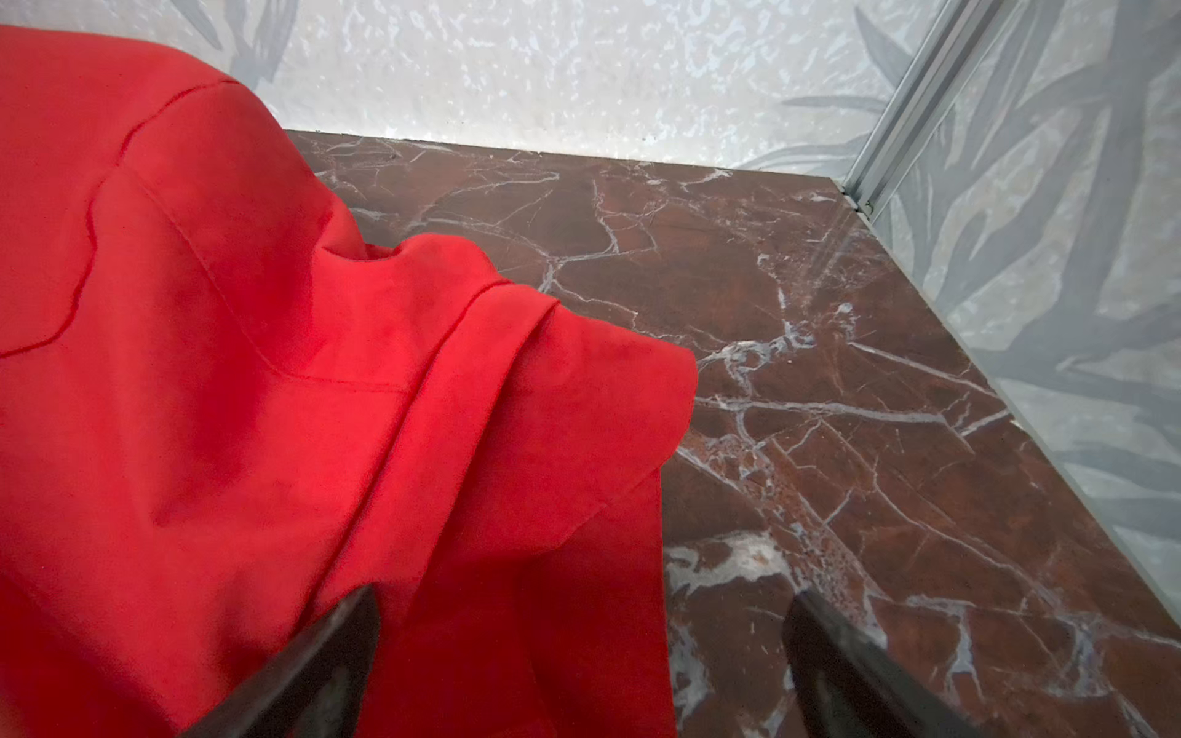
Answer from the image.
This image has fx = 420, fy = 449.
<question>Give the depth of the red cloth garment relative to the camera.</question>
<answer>9.9 cm.</answer>
